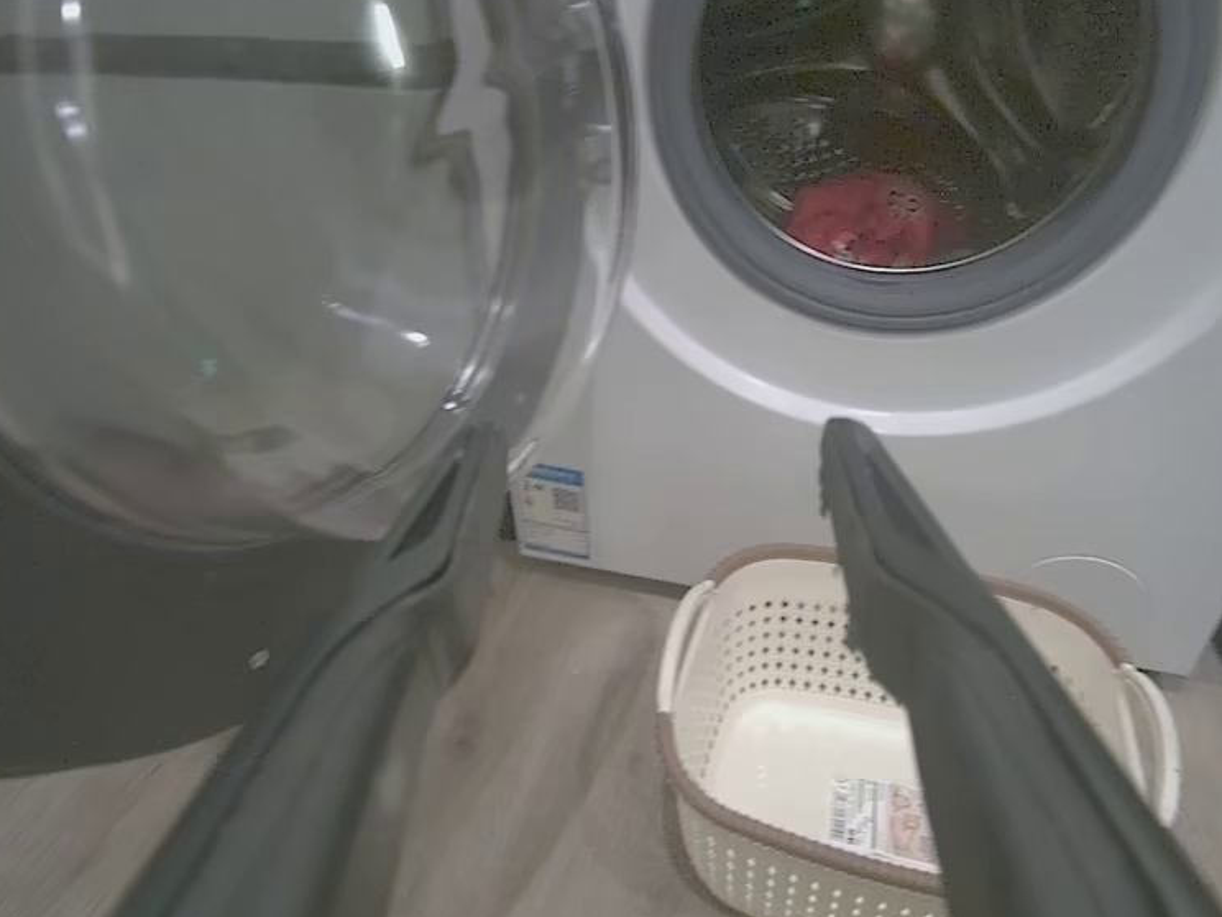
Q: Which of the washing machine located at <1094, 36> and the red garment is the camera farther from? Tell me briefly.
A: Farther: the red garment
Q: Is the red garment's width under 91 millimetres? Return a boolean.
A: true
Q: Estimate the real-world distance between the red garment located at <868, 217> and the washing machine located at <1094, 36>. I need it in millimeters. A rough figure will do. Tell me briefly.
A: Close to 170 millimetres.
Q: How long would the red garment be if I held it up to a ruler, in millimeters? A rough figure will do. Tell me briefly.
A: Approximately 102 millimetres.
